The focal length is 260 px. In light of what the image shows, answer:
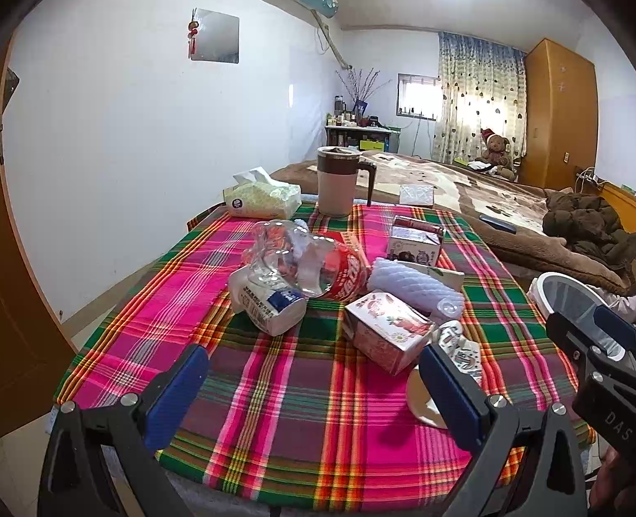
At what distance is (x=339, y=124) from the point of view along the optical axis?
2482mm

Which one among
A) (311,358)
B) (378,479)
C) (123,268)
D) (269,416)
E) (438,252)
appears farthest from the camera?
(123,268)

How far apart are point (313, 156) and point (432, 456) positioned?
2566 mm

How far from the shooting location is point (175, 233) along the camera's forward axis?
1283 mm

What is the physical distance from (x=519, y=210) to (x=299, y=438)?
4.534 ft

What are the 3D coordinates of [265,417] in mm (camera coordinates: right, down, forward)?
(-39, 119, 163)

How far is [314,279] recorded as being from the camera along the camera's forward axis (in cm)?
22.4

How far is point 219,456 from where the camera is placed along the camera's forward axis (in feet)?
0.420

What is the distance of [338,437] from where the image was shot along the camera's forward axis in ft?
0.492

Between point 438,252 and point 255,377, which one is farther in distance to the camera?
point 438,252

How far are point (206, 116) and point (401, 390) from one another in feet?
5.160

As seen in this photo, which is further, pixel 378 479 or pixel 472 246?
pixel 472 246

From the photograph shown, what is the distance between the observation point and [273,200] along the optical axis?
1.549 ft

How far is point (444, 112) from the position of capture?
2145 millimetres

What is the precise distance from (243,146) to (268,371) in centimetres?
168.7

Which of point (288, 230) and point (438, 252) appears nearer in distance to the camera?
point (288, 230)

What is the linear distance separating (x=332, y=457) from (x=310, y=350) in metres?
0.105

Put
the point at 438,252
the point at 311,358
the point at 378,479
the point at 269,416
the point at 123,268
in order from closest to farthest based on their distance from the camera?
the point at 378,479 → the point at 269,416 → the point at 311,358 → the point at 438,252 → the point at 123,268

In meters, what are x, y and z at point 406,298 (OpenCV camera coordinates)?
(0.090, 0.040, 0.247)

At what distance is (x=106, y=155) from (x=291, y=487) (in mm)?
1304

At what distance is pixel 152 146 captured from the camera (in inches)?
39.18

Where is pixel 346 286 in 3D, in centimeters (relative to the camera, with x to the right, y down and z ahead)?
(2.7, 2.6, 23.8)

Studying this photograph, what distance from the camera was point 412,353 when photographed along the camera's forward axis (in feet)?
0.631
